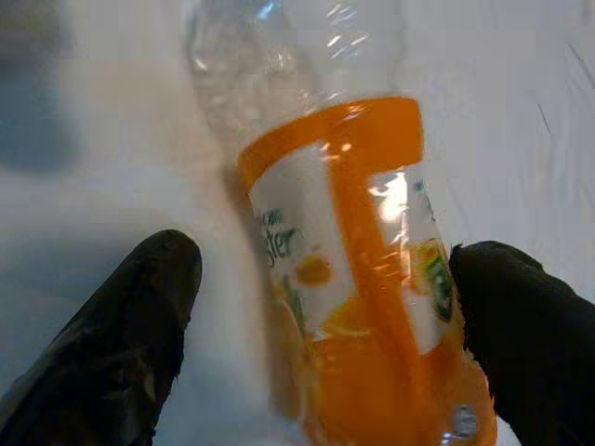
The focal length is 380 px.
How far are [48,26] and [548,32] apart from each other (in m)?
0.345

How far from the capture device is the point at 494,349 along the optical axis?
78mm

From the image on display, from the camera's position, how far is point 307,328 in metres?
0.091

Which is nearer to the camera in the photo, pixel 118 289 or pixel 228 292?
pixel 118 289

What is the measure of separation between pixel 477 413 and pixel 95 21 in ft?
0.452

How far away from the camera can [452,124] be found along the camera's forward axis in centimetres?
19.6

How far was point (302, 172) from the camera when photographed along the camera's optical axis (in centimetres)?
8.9

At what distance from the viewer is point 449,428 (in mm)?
82

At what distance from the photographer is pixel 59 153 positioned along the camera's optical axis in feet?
0.310

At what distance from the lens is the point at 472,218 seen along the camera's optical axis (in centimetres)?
19.2

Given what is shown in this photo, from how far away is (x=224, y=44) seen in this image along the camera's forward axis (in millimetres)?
124

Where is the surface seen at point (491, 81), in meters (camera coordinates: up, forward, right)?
(0.085, 0.229, 0.118)

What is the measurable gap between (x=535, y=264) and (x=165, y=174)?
9.7 cm

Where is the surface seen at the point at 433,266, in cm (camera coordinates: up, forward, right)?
(-1.1, 8.8, 3.2)

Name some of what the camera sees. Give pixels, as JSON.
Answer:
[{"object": "clear plastic bottle", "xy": [338, 242]}]

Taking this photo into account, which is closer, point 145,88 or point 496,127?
point 145,88

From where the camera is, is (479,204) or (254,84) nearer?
(254,84)

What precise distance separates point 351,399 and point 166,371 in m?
0.042
